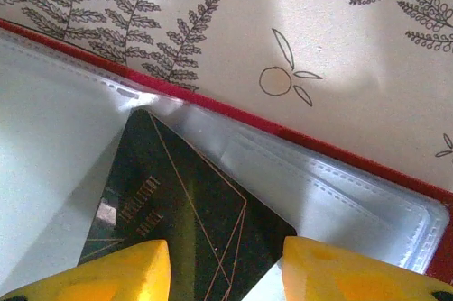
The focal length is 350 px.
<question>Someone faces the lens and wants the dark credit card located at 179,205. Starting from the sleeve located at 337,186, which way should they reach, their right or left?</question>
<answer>right</answer>
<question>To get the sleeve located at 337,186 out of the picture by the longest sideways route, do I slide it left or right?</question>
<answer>left</answer>
